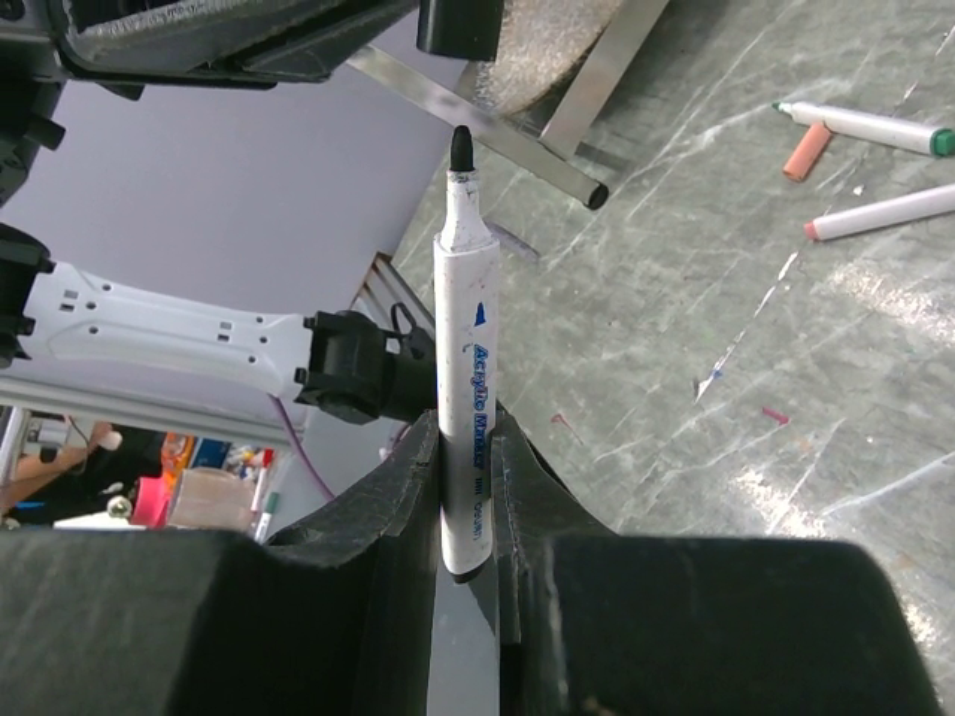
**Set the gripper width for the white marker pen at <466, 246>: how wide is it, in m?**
0.012 m

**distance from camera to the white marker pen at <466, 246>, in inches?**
4.2 in

